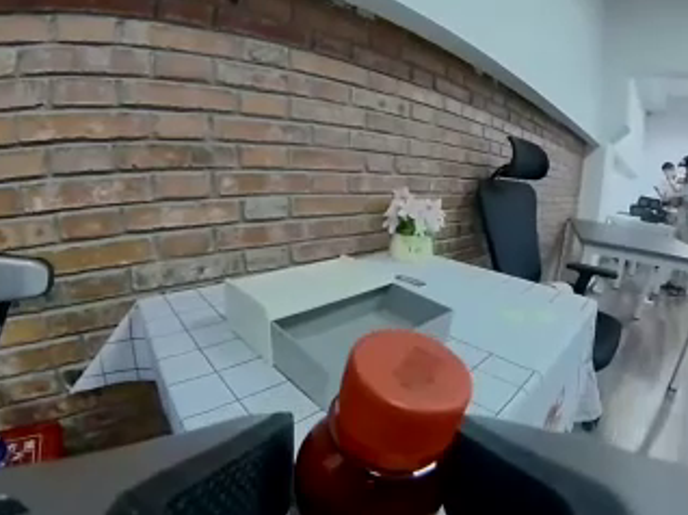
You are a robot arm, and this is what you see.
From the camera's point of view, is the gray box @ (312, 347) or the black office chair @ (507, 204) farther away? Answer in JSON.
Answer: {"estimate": "black office chair"}
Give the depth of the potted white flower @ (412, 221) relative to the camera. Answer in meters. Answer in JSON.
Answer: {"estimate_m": 0.877}
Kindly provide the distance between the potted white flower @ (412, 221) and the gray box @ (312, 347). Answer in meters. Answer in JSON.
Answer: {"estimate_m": 0.525}
